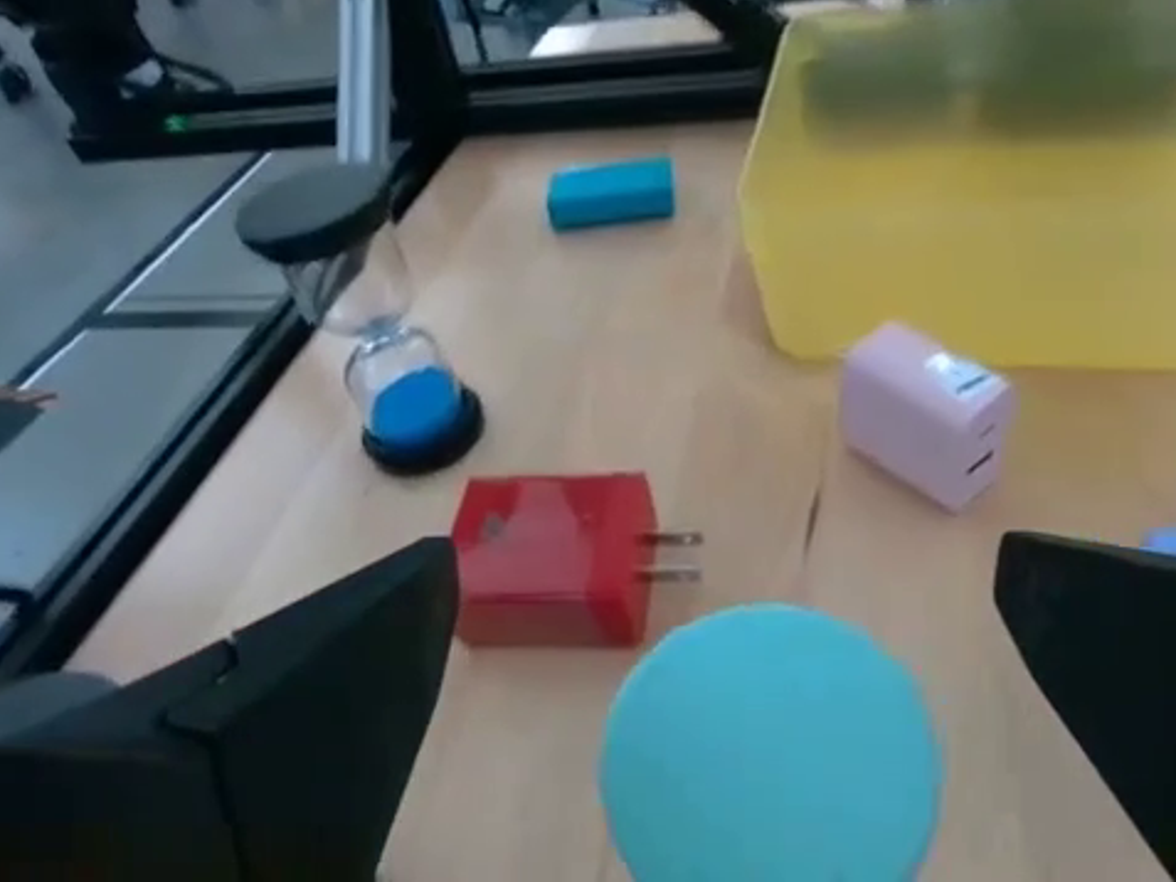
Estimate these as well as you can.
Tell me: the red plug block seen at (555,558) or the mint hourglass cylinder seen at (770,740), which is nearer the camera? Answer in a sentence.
The mint hourglass cylinder is nearer the lens.
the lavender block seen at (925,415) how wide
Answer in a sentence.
It measures about 5.1 cm.
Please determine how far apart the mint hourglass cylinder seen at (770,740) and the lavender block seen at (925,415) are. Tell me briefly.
Approximately 14.4 cm.
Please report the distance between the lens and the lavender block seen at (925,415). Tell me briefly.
22.6 cm from the camera.
